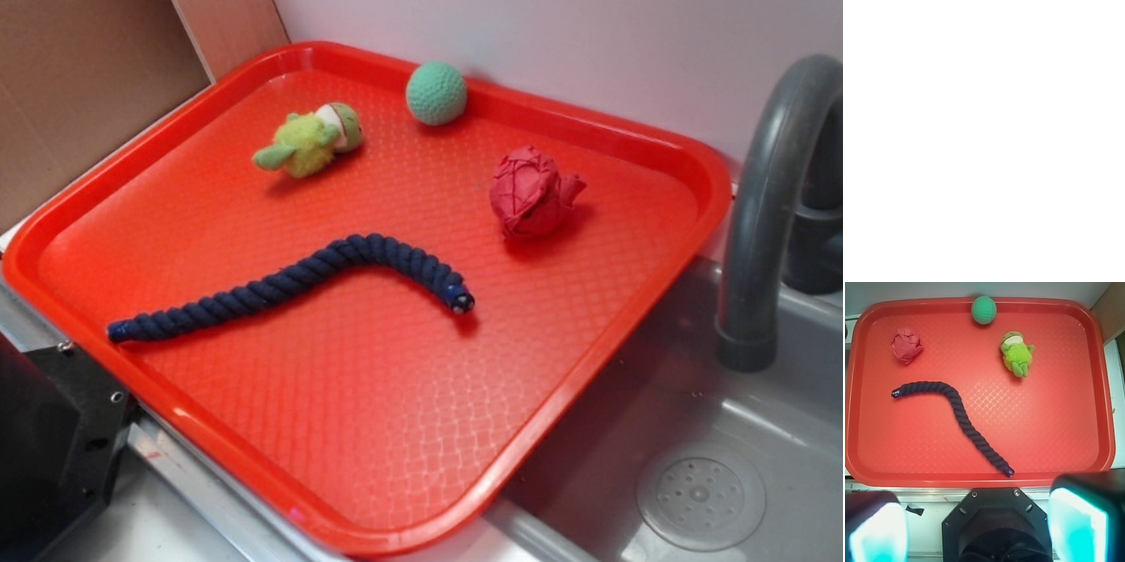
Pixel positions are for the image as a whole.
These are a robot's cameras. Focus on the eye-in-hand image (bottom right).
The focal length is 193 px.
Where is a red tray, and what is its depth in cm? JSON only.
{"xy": [1064, 427], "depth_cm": 30.1}
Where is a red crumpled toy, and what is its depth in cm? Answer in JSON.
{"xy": [905, 345], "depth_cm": 27.7}
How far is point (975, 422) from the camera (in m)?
0.298
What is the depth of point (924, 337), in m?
0.312
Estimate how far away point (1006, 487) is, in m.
0.277
